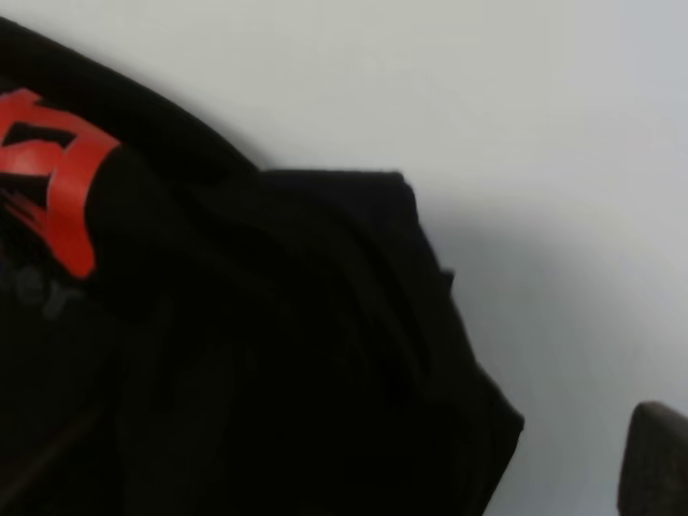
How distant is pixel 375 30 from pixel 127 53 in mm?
75

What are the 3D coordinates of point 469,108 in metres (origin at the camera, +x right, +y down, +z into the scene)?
(0.040, -0.049, 0.212)

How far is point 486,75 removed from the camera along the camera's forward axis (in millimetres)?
212

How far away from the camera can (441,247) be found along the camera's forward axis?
0.217 m

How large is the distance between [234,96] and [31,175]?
0.066 meters

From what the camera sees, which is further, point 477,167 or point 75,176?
point 477,167

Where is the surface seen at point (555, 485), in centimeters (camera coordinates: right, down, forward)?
(7.3, 7.9, 23.1)

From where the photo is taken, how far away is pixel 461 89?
21.1 centimetres

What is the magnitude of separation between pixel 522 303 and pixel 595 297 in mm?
26

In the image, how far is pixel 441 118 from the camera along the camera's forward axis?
211mm

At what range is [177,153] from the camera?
18.7cm

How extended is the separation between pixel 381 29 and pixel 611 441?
0.161m

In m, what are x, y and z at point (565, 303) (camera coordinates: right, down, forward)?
(0.075, 0.015, 0.225)

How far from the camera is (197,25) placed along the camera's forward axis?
196 mm

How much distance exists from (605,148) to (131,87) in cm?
15.1

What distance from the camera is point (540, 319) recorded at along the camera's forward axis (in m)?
0.224

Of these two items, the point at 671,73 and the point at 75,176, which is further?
the point at 671,73

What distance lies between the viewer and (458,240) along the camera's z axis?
0.714 ft

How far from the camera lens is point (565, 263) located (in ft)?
0.732

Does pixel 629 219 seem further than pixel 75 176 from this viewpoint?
Yes

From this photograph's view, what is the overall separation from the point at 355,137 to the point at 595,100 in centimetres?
8.1
